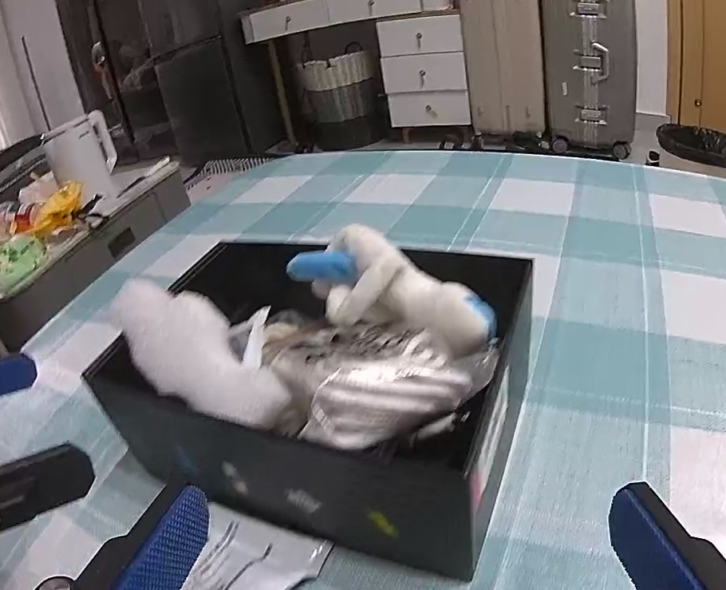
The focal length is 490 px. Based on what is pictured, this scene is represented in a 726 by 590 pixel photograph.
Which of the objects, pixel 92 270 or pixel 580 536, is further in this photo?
pixel 92 270

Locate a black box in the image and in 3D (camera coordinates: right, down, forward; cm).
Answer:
[322, 491], at (-1.4, 6.6, 15.6)

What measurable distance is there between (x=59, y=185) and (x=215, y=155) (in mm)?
1463

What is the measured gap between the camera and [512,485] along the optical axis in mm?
193

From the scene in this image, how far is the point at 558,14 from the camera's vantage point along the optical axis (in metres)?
1.446

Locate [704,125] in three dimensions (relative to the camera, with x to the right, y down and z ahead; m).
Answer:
(1.554, -0.852, 1.785)

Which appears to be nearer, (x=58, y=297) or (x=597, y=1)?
(x=58, y=297)

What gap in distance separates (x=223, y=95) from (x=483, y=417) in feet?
7.803

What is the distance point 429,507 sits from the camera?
13.6cm

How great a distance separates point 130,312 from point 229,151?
2.356 m

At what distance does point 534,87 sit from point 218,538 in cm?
185.5

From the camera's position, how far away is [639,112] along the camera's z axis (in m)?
1.907

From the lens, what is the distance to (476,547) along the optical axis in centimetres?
15.0

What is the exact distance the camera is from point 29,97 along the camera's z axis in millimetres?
2711

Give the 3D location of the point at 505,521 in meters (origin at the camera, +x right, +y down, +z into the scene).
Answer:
(0.058, 0.092, 0.179)

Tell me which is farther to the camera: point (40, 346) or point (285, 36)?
point (285, 36)

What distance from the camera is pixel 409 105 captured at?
75.59 inches

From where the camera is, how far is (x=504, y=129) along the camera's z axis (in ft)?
5.935
